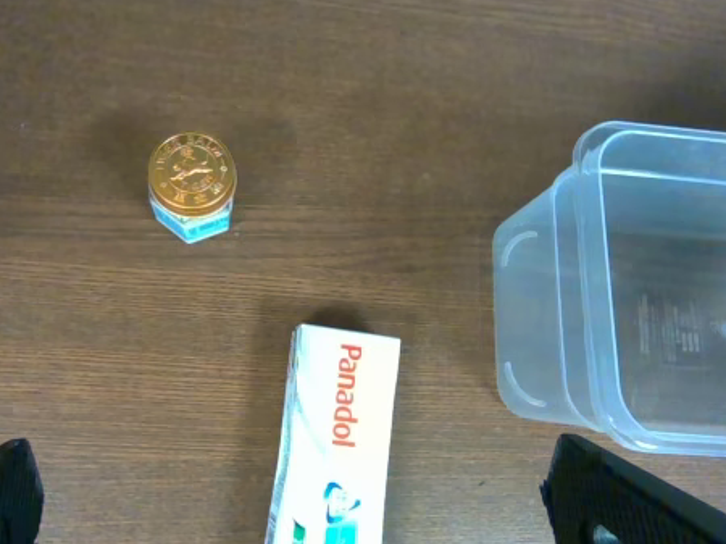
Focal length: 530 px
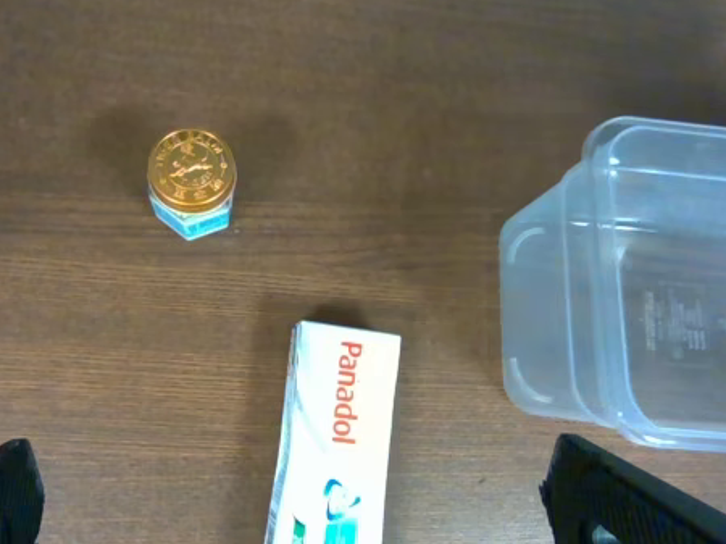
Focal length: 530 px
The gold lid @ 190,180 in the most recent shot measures 1.5 inches across.
